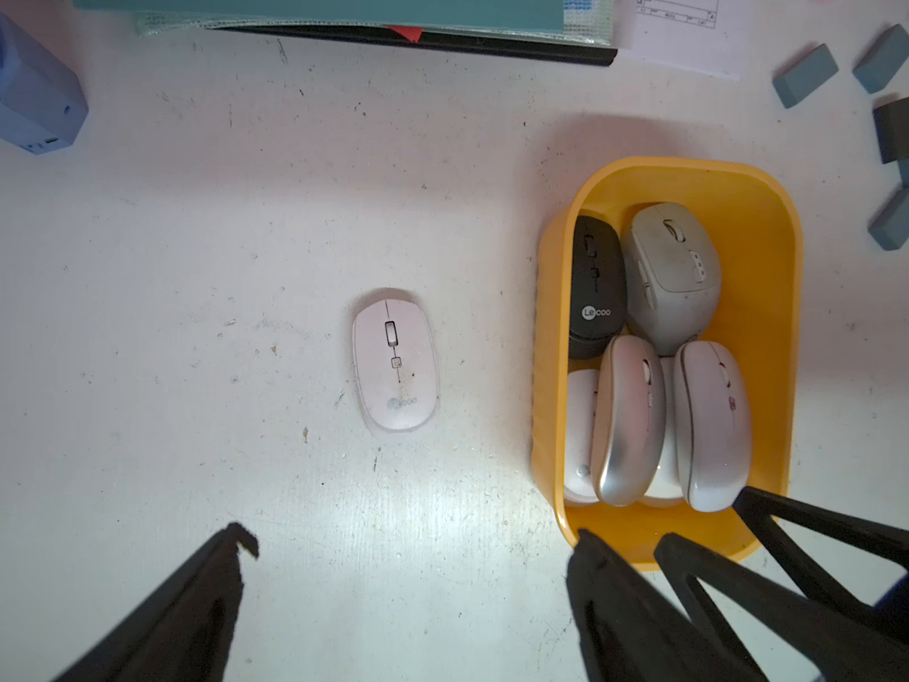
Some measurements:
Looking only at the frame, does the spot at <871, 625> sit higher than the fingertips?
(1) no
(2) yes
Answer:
(1) no
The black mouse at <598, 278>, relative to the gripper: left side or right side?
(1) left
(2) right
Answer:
(2) right
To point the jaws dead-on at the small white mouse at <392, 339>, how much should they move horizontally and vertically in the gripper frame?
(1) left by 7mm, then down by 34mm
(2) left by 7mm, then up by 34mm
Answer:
(1) left by 7mm, then down by 34mm
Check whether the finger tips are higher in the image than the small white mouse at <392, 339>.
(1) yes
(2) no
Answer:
(2) no
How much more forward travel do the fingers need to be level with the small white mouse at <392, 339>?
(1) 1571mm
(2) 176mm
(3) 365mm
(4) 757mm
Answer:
(2) 176mm
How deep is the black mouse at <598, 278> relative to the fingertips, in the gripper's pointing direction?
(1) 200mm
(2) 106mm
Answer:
(1) 200mm
